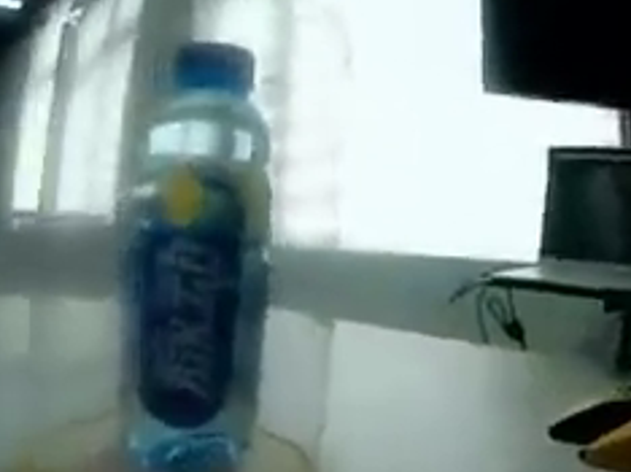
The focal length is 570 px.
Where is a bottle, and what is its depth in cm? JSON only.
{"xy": [195, 211], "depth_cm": 25.2}
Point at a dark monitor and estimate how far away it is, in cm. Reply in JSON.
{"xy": [597, 14], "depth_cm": 83.4}
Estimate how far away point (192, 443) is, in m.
0.267
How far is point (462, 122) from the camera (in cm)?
143.0
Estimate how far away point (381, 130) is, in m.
1.632
